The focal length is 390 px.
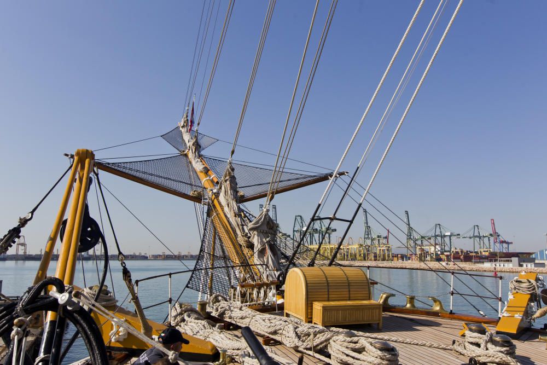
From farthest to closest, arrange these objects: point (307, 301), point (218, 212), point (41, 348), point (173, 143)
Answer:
point (173, 143), point (218, 212), point (307, 301), point (41, 348)

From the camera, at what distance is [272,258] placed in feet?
36.5

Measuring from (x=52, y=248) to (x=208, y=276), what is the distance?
6.24 meters

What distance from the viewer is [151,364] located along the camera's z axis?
357 centimetres

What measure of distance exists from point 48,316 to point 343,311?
4.95 metres

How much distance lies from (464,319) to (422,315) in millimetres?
886

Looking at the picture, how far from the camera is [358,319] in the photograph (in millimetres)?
7262

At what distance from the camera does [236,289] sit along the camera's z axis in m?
10.1

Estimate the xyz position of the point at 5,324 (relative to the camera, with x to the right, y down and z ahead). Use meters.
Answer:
(-2.27, 1.21, 3.31)

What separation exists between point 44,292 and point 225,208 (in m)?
9.69

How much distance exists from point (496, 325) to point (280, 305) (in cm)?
460

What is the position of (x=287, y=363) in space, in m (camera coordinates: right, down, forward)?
(0.19, 2.40, 5.17)

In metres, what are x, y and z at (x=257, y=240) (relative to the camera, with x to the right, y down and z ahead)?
(-0.45, 1.68, 11.32)

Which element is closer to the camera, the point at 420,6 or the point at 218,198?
the point at 420,6

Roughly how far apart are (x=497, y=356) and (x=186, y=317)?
5.45 metres

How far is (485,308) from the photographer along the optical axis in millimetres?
25438

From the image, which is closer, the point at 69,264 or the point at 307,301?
the point at 69,264

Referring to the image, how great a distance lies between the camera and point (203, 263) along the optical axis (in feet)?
43.2

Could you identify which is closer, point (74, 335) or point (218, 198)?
point (74, 335)

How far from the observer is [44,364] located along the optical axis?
328 cm

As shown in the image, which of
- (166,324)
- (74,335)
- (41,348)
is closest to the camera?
(41,348)

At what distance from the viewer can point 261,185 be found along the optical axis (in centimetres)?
1953

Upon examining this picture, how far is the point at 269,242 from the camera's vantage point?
11344 mm
